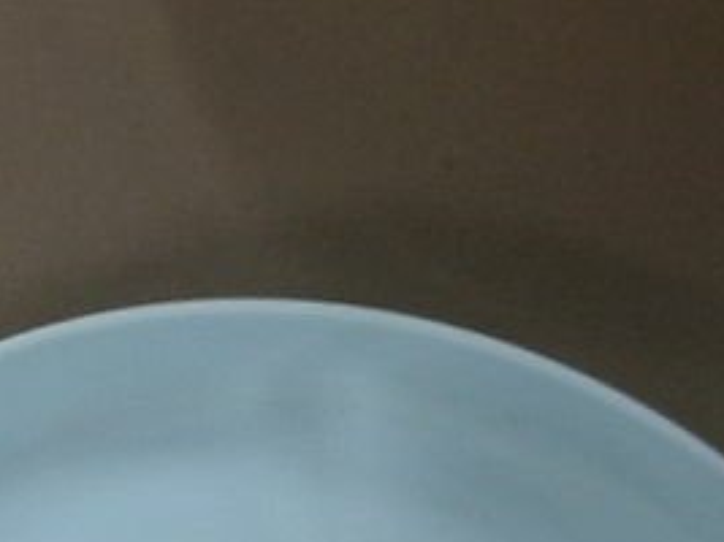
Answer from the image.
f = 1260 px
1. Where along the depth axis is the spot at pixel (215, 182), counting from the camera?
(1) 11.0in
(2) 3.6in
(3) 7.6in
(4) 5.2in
(3) 7.6in
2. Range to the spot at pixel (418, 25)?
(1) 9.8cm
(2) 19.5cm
(2) 19.5cm
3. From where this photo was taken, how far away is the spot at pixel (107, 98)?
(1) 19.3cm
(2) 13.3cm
(1) 19.3cm
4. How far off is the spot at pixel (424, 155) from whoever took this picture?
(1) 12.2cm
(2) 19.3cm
(2) 19.3cm
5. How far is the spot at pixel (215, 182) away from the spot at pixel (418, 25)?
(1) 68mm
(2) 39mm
(2) 39mm
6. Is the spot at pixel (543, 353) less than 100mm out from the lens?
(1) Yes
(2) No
(2) No
